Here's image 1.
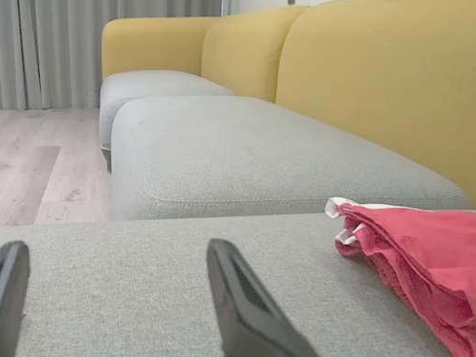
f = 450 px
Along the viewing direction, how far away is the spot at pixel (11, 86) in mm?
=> 3370
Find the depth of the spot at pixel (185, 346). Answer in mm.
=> 284
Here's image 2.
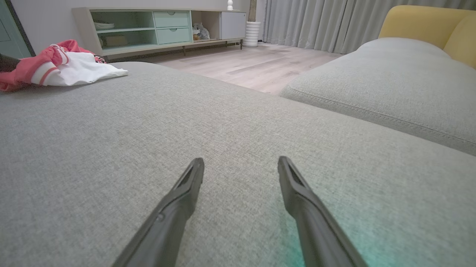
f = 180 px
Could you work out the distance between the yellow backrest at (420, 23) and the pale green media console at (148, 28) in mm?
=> 2665
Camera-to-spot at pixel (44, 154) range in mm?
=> 134
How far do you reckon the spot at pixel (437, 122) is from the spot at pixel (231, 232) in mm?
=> 413
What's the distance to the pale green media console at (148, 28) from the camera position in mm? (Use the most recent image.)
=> 1739
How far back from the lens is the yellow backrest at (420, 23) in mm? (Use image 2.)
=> 1679
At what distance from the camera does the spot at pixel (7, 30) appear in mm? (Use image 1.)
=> 3268
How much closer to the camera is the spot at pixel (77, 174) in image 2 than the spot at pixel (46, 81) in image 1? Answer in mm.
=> 3337
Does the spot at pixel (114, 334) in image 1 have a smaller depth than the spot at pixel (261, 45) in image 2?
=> yes
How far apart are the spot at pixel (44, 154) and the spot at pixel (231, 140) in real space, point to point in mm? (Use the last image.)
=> 144
